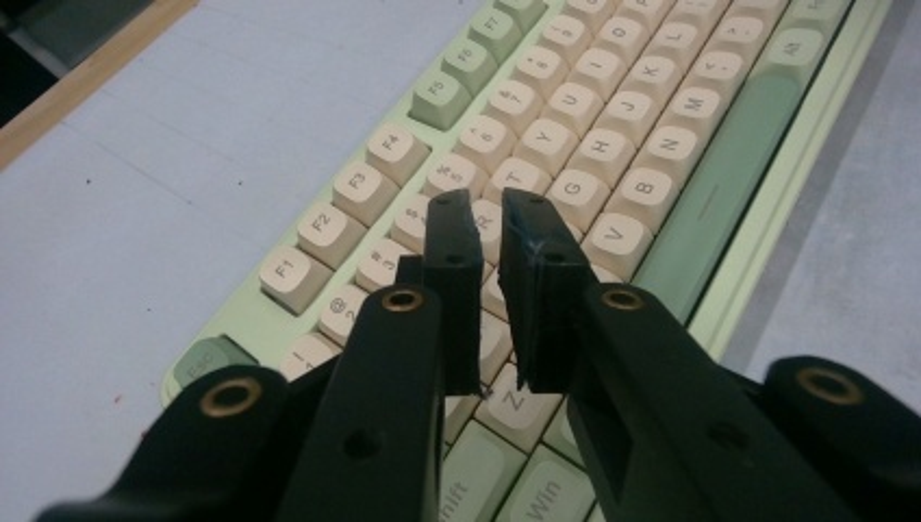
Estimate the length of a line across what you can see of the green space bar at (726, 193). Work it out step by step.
Actual size ≈ 1.7 cm
Endpoints: (693, 176), (745, 203)
Apparent size = √((745 − 693)² + (203 − 176)²) = 59 px
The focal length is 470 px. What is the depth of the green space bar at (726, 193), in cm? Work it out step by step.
Depth = focal length × actual size / apparent size = 470 × 1.7 / 59 = 13.5 cm
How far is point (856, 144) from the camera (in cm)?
16.6
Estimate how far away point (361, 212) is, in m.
0.16
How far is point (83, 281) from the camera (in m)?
0.23
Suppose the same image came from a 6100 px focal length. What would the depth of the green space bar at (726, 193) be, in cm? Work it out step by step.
Depth = focal length × actual size / apparent size = 6100 × 1.7 / 59 = 175.8 cm
